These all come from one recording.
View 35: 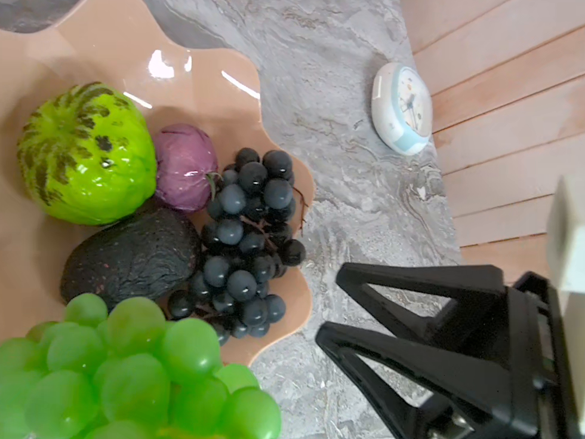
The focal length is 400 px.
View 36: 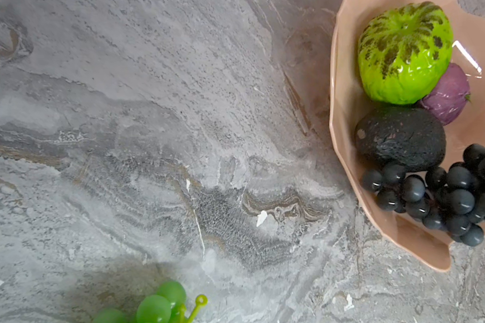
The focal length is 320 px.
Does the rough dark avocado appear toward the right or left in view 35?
Left
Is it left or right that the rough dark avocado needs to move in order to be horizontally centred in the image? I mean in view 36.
Left
